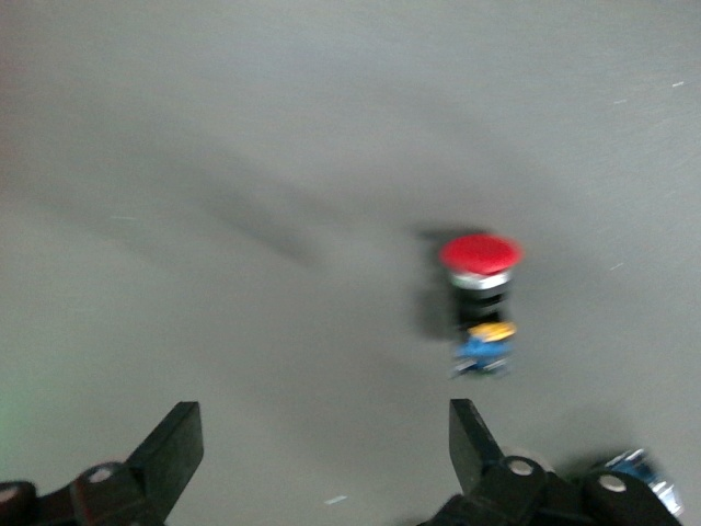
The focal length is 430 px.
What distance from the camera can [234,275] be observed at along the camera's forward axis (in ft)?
0.898

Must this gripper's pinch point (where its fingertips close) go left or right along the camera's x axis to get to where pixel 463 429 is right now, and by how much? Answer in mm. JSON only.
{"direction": "right", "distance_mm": 44}

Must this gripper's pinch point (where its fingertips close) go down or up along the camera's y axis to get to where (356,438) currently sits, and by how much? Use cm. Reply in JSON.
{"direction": "down", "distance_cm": 6.9}

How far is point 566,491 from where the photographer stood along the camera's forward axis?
0.102 metres

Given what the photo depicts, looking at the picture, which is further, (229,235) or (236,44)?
(229,235)

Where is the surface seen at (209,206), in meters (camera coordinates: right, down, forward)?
(-0.086, -0.037, 0.254)

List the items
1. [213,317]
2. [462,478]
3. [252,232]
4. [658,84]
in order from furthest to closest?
[213,317] > [252,232] > [658,84] > [462,478]

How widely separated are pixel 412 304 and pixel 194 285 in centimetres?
14.3

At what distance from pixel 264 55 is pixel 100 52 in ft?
0.293

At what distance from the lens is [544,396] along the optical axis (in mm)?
288

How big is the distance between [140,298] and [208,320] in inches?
1.93

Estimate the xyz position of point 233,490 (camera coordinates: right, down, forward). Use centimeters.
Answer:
(-10.6, 19.6, 37.1)

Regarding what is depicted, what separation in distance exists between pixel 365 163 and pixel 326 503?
293mm

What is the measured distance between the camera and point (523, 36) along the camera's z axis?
0.650 ft

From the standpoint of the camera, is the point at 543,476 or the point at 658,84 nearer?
the point at 543,476

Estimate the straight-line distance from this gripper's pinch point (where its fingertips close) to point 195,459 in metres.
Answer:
0.048

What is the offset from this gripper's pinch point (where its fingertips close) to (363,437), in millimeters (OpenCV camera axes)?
(17, 68, 160)

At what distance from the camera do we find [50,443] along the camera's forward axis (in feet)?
1.217

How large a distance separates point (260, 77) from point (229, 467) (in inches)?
12.08

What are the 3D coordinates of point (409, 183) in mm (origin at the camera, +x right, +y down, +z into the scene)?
(30, -46, 235)

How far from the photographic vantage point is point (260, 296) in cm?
27.9

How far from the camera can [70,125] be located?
0.242 meters

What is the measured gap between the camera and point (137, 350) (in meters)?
0.312

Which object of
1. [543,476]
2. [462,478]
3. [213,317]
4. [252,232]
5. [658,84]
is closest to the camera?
[543,476]

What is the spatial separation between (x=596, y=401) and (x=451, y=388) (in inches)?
3.81

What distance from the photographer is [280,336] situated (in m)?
0.291

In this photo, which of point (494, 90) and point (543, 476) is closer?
point (543, 476)
